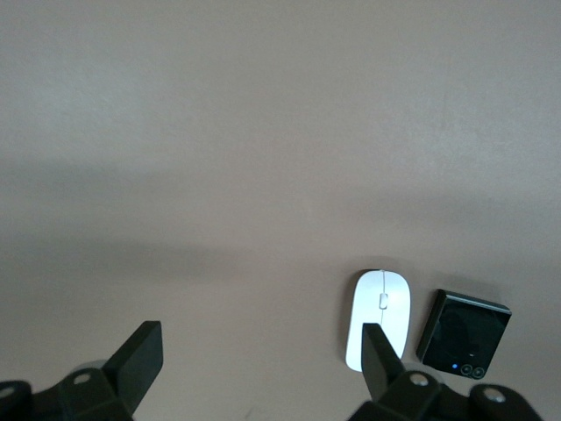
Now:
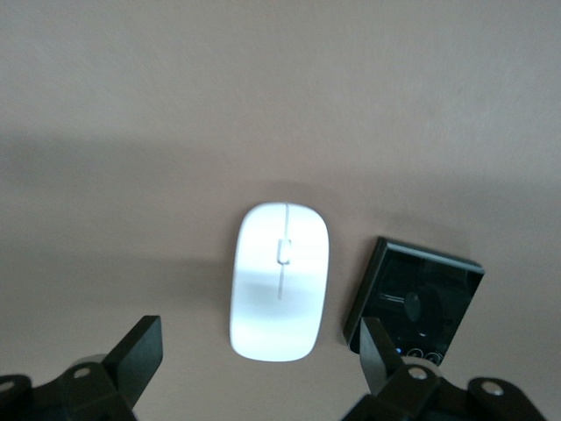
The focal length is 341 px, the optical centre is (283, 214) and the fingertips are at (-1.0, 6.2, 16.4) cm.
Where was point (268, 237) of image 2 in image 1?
[373, 292]
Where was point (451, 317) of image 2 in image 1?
[490, 343]
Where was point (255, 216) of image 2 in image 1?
[364, 279]
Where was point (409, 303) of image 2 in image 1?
[461, 334]
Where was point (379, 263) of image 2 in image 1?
[442, 308]
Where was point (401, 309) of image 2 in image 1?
[455, 337]
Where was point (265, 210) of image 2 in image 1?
[370, 276]
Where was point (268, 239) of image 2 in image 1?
[373, 294]
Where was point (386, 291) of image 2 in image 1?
[445, 326]
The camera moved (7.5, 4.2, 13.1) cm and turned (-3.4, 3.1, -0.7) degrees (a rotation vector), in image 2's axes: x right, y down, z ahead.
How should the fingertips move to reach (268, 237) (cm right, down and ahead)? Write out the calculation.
Match in image 1: (373, 292)
Lens distortion: small
Corrected for the turn = (373, 292) rotated by (3.4, -3.1, 0.7) degrees = (352, 271)
Disparity in x = 352 - 268 = 84 px
Pixels from centre = 352 - 283 = 69 px
Depth = (focal length · move right - pixels from centre · move ahead) / disparity = (341 · 7.5 - 69 · 13.1) / 84 = (2557.5 - 903.9) / 84 = 1653.6 / 84 = 19.7 cm
Right of the camera = (x - centre x) · depth / focal length = (268 - 283) · 19.7 / 341 = -0.9 cm
Down from the camera = (y - centre y) · depth / focal length = (237 - 214) · 19.7 / 341 = 1.3 cm
Offset = (right, down, depth) - fingertips = (-0.9, 1.3, 19.7) - (-1.0, 6.2, 16.4) = (0.1, -4.9, 3.3) cm
Between the fingers? no
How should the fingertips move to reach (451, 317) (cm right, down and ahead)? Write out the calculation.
Match in image 1: (490, 343)
Lens distortion: small
Corrected for the turn = (490, 343) rotated by (3.4, -3.1, 0.7) degrees = (460, 319)
Disparity in x = 460 - 451 = 9 px, too small to triangulate
Depth ≈ 21.3 cm
Right of the camera = (x - centre x) · depth / focal length = (451 - 283) · 21.3 / 341 = 10.5 cm
Down from the camera = (y - centre y) · depth / focal length = (317 - 214) · 21.3 / 341 = 6.4 cm
Offset = (right, down, depth) - fingertips = (10.5, 6.4, 21.3) - (-1.0, 6.2, 16.4) = (11.5, 0.2, 4.9) cm
Between the fingers? no
